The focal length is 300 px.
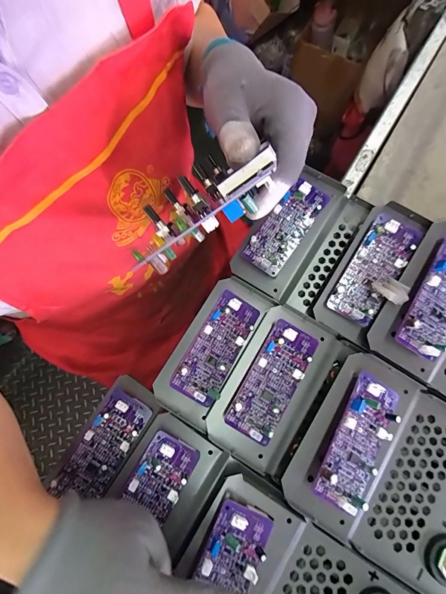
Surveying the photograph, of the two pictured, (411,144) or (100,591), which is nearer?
(100,591)

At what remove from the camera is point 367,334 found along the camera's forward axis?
31.0 centimetres

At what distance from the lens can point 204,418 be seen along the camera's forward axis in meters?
0.308

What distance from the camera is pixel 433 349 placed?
27.3 centimetres

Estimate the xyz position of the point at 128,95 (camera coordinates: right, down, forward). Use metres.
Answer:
(-0.074, -0.156, 0.236)

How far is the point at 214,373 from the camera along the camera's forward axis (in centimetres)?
30.8

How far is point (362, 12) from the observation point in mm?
1078

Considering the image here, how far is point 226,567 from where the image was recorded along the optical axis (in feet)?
0.816

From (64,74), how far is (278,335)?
0.881ft

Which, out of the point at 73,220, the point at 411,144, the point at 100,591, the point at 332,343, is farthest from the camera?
the point at 411,144

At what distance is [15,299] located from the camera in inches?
9.99

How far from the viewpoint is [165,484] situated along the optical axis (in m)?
0.280

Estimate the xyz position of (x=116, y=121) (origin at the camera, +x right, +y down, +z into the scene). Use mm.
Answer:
(-82, -135, 234)

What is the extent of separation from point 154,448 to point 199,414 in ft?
0.174

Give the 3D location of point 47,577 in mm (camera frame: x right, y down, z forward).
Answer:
(-104, 167, 181)

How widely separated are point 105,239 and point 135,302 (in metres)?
0.134

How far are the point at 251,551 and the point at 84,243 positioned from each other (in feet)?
0.961

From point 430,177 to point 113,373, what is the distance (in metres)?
0.560

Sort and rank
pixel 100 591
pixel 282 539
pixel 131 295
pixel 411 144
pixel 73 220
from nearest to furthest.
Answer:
pixel 100 591 < pixel 73 220 < pixel 282 539 < pixel 131 295 < pixel 411 144

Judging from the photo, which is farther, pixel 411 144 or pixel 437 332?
pixel 411 144

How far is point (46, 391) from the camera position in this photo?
0.386m

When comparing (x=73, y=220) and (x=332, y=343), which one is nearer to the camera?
(x=73, y=220)

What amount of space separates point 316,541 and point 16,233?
13.85 inches
